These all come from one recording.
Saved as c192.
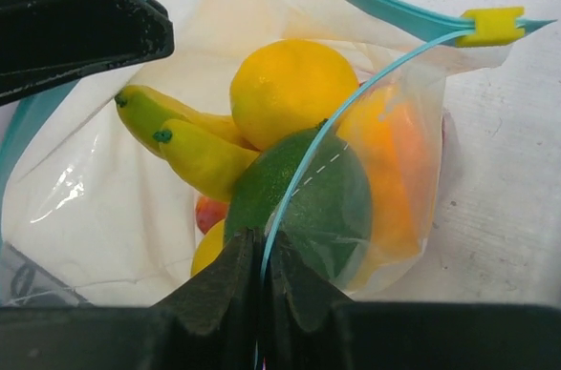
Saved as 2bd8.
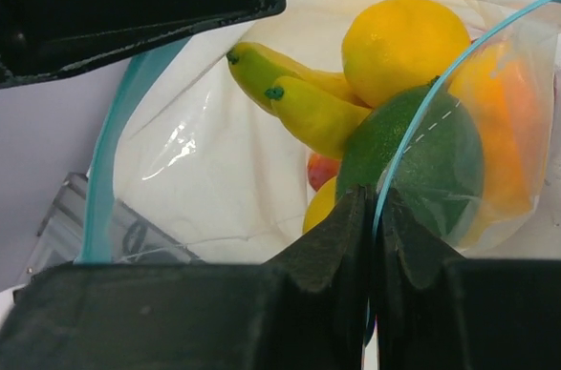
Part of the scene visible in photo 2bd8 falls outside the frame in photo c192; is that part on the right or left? left
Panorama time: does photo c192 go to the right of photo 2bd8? yes
